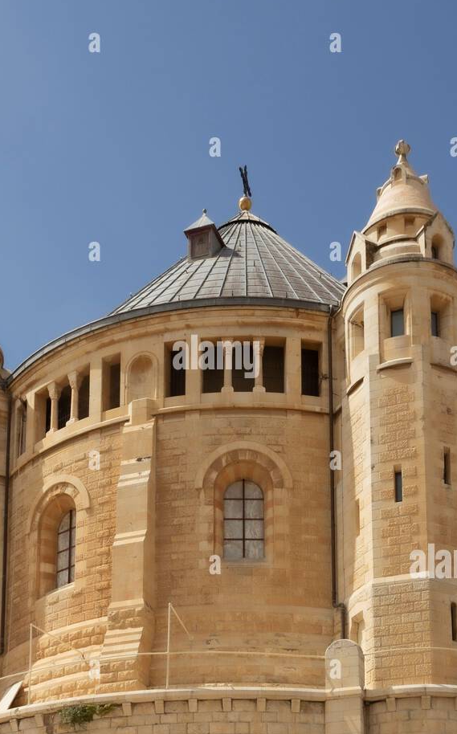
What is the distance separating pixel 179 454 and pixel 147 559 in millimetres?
3434

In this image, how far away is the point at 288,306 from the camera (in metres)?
45.8

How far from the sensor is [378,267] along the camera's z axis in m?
43.2

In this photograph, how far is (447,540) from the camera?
131ft

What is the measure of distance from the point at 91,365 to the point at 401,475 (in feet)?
36.6

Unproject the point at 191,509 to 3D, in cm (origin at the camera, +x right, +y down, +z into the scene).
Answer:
(-104, 401, 4368)

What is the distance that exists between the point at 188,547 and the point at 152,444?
10.4ft

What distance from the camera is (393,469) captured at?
134 feet

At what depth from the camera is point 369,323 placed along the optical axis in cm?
4300

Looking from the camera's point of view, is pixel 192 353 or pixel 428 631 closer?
pixel 428 631

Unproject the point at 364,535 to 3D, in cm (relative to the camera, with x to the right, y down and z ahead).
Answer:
(359, 445, 4111)

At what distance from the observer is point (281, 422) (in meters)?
44.6

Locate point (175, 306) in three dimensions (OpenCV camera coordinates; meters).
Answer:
(-1.57, -1.79, 46.09)

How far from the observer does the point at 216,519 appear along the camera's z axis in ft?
143

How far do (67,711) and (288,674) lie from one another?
6144 mm

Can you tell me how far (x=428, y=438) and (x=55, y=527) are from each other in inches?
494

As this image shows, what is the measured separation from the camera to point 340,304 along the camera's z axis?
46.0 meters

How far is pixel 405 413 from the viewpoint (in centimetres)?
4121

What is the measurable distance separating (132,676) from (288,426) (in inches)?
341
